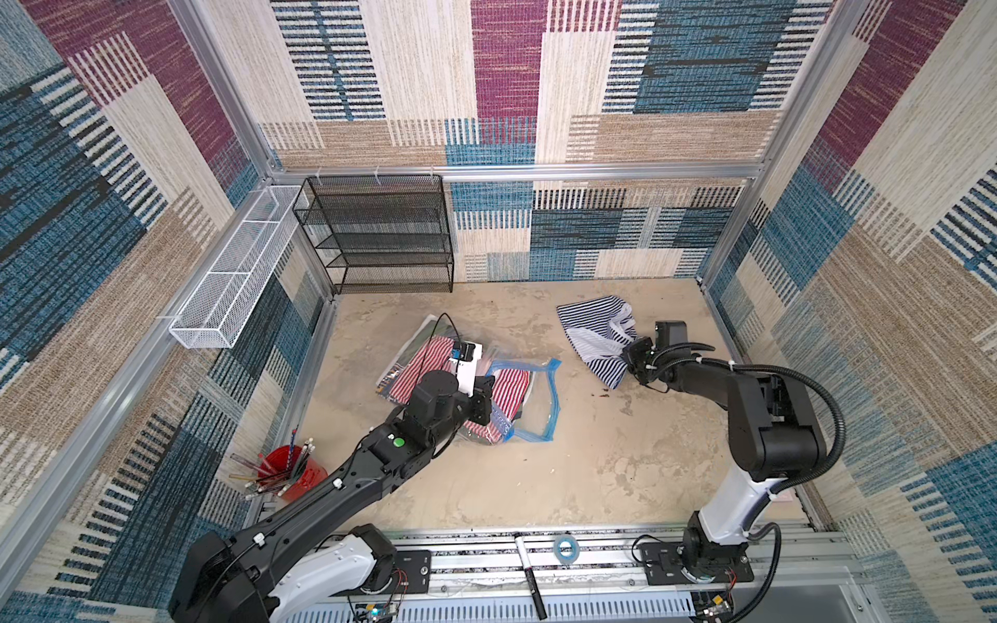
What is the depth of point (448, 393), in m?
0.575
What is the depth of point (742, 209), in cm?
104.2
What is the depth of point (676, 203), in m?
1.064
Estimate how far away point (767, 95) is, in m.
0.849
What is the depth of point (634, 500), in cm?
83.3
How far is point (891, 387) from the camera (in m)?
0.674
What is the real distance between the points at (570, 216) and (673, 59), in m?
0.414
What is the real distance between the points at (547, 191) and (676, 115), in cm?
33.2
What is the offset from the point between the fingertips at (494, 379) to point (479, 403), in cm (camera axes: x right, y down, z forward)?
-2.5, 2.6, -9.9
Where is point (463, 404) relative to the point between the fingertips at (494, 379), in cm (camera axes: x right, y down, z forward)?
-4.9, 2.5, -11.1
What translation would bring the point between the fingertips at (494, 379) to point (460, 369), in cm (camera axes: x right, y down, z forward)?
-5.5, -3.3, -11.2
